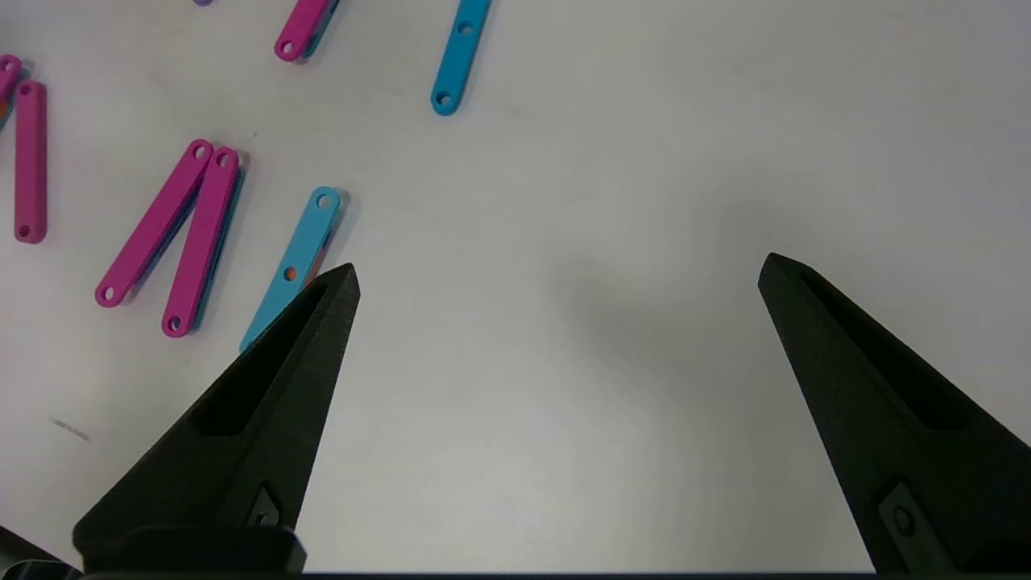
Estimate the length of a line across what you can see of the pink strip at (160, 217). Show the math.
Real size ≈ 12.9 cm
Edges: (103, 306), (209, 142)
Size in the image = sqrt((209 - 103)^2 + (306 - 142)^2) = 195 px
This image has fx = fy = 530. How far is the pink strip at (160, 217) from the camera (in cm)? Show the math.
Distance from the camera = focal length * real size / size in the image = 530 * 12.9 / 195 = 35.1 cm
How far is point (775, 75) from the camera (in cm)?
30.8
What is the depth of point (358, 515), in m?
0.305
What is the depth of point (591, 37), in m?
0.331
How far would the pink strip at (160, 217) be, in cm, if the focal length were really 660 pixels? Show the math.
Distance from the camera = focal length * real size / size in the image = 660 * 12.9 / 195 = 43.7 cm
